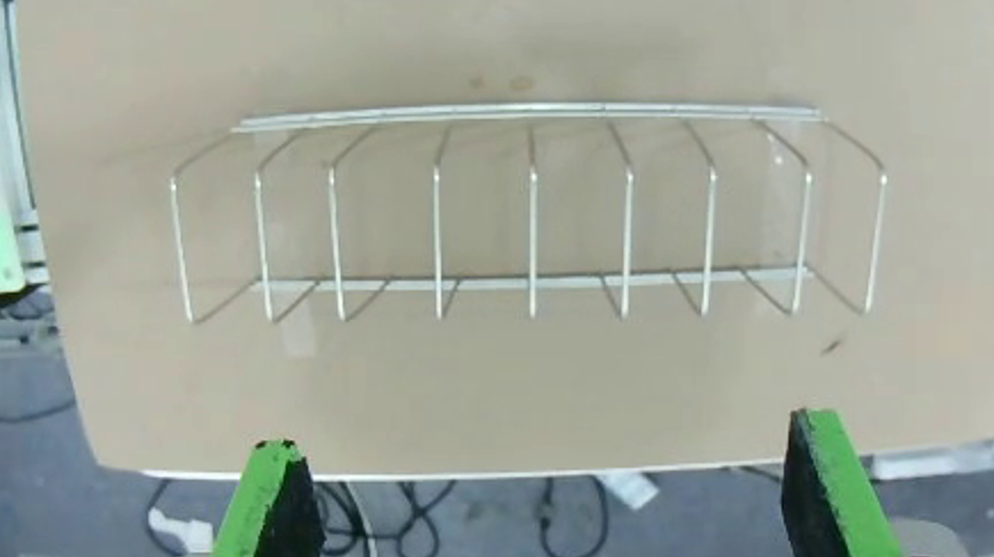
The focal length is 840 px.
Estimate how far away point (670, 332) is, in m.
0.45
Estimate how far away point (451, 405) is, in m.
0.46
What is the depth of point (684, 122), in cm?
41.5
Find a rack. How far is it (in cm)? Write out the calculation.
Position in the image: (540, 202)
Edge pixels: (527, 103), (530, 315)
Size in the image = sqrt((530 - 527)**2 + (315 - 103)**2) = 212 px
Actual size ~ 10.7 cm
Distance from the camera = focal length * actual size / size in the image = 840 * 10.7 / 212 = 42.4 cm
